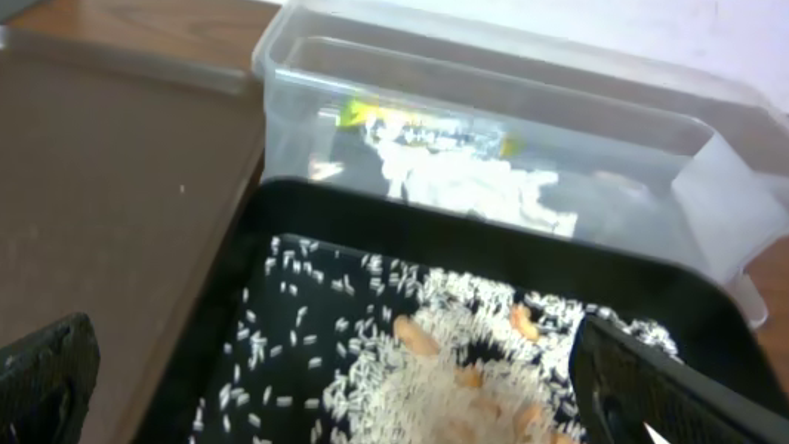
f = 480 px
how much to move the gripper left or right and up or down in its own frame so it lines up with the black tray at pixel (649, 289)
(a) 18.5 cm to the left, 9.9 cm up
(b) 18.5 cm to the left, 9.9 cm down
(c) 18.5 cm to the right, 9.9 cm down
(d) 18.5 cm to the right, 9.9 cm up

c

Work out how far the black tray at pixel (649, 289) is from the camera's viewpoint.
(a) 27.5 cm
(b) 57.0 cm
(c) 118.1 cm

a

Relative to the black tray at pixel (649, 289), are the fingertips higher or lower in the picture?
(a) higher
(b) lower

b

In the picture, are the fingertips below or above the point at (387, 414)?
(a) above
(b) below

a

